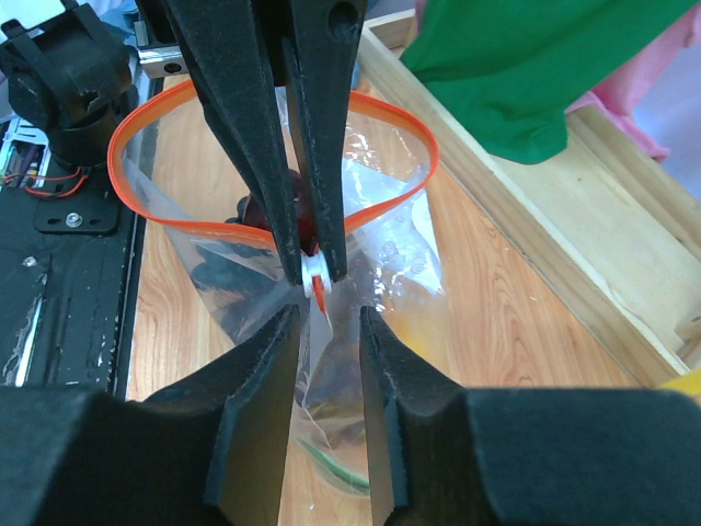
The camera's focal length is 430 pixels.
(1) How far is the spot at pixel [464, 96] from where the picture was taken? No need to be exact. Answer in a sentence.
Solution: The distance between the lens and the spot at pixel [464, 96] is 564 millimeters.
(2) How far is the spot at pixel [364, 319] from where the picture was taken? No need to be exact. Answer in a sentence.
Solution: The distance between the lens and the spot at pixel [364, 319] is 129 millimeters.
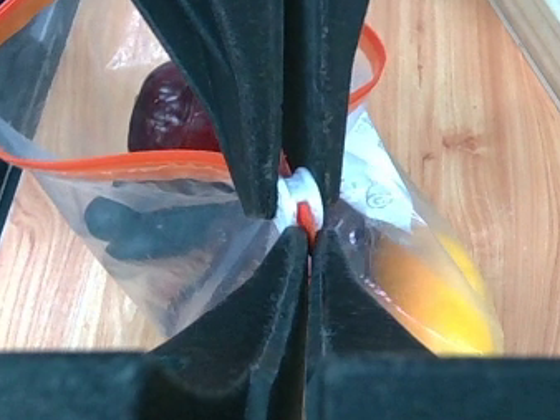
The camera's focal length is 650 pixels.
(3) How far is the spot at pixel [285, 308] from where the picture was taken? No need to be exact. Answer in a sentence.
Solution: The distance between the lens and the spot at pixel [285, 308] is 99 millimeters.
(4) How far is the spot at pixel [20, 285] from where the picture was taken? No need to be exact. Answer in a sentence.
Solution: The distance between the lens and the spot at pixel [20, 285] is 379 millimeters.
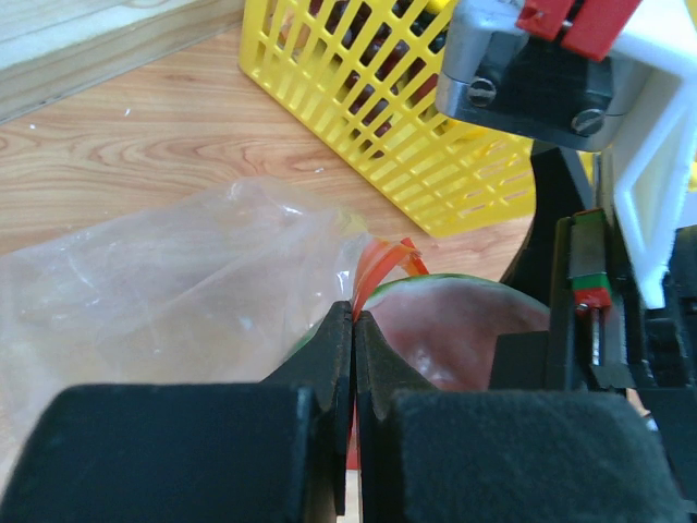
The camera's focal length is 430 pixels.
(5) How far is the spot at pixel [545, 239] from where the picture was taken? No need to be exact. Answer in a sentence.
Solution: The distance between the lens and the spot at pixel [545, 239] is 168 millimeters.
(6) How far is the spot at pixel [370, 359] from where the picture was taken? No need to be exact. Answer in a sentence.
Solution: The distance between the lens and the spot at pixel [370, 359] is 96 millimeters.
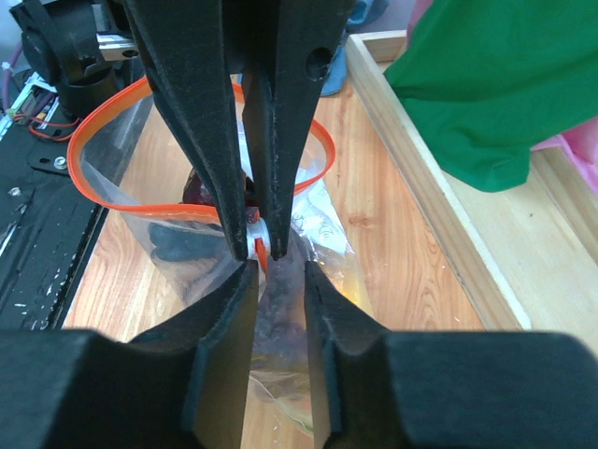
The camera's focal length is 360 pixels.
(7) How far is the spot at pixel [131, 336] from where the picture was taken? No need to be exact. Answer in a sentence.
Solution: The distance between the lens and the spot at pixel [131, 336] is 341 millimeters.
(8) How far is the spot at pixel [401, 257] from where the picture was taken? No need to be exact. Answer in a sentence.
Solution: The distance between the lens and the spot at pixel [401, 257] is 443 millimeters.
